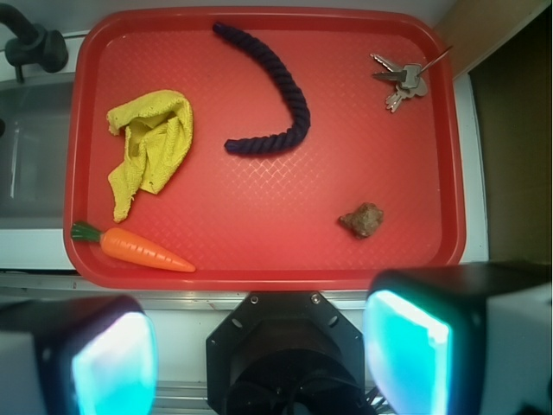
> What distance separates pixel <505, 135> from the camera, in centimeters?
I'd estimate 28.2 centimetres.
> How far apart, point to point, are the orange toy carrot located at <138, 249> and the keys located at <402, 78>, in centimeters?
Best guess: 33.4 centimetres.
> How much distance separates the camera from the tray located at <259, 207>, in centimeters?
That's 30.0 centimetres.
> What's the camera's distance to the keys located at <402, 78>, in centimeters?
30.5 centimetres.
